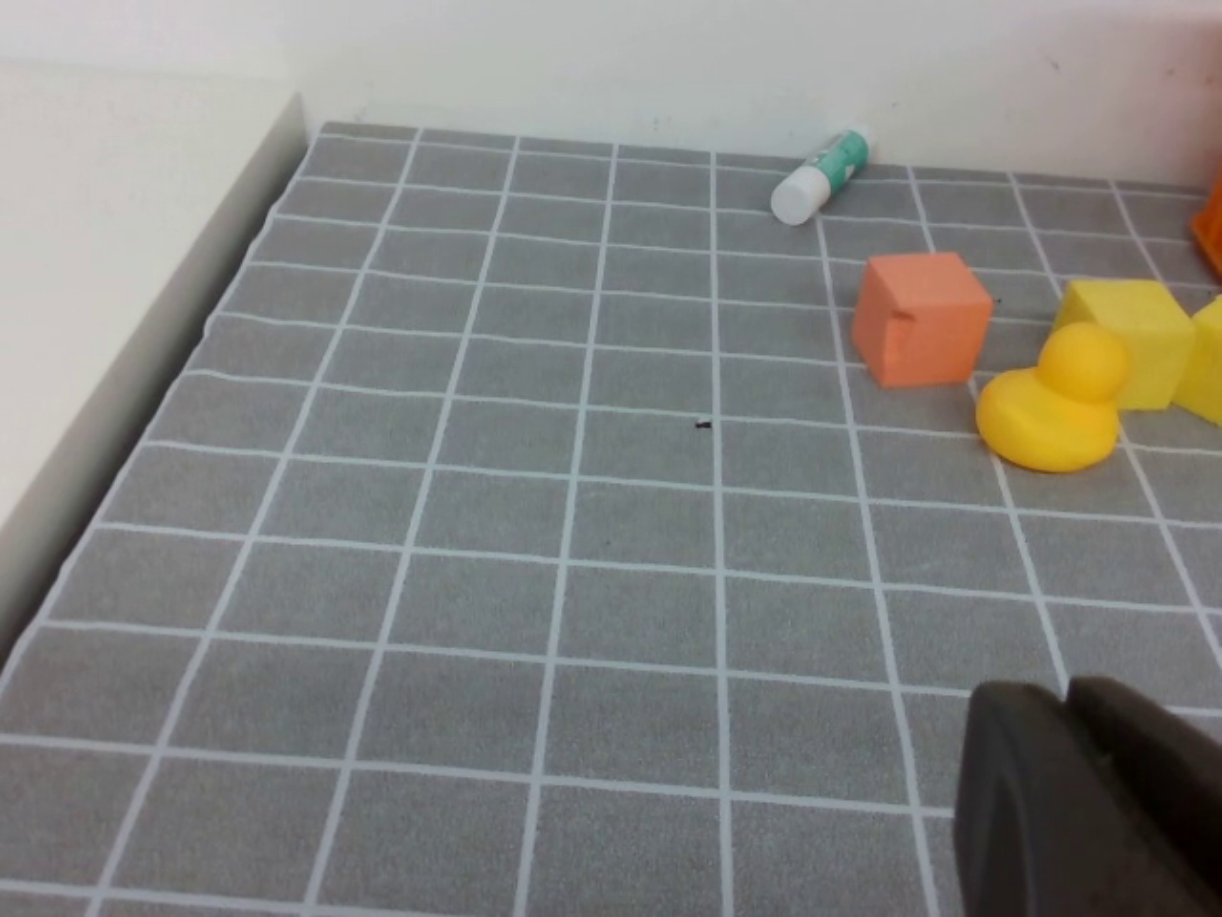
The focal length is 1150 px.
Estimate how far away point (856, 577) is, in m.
0.366
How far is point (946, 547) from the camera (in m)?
0.378
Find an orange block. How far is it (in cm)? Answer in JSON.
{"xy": [923, 304], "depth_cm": 42.1}
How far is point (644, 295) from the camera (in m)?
0.490
